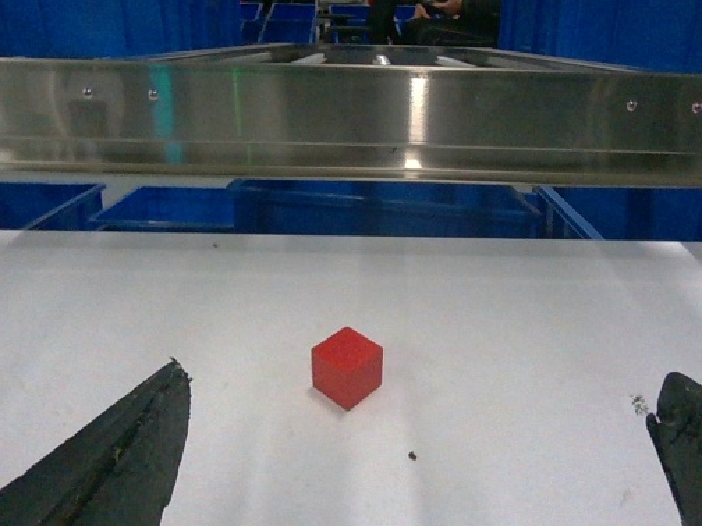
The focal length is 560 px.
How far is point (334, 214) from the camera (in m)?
0.854
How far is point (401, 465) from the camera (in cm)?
33.9
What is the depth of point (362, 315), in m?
0.466
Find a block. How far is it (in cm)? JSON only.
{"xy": [347, 366], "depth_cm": 36.2}
